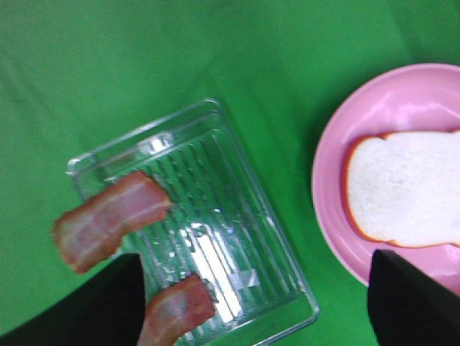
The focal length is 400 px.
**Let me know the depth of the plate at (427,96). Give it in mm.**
Along the camera's viewing axis, the plate at (427,96) is 362 millimeters out.

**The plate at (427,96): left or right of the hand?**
In the photo, the plate at (427,96) is found to the right of the gripper.

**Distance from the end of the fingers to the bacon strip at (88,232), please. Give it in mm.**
Measured from the fingertips, the bacon strip at (88,232) is 216 millimeters away.

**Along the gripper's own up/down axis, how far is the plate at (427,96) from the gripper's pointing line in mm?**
The up/down move of the end effector in its own frame that lines it up with the plate at (427,96) is 11 millimeters up.

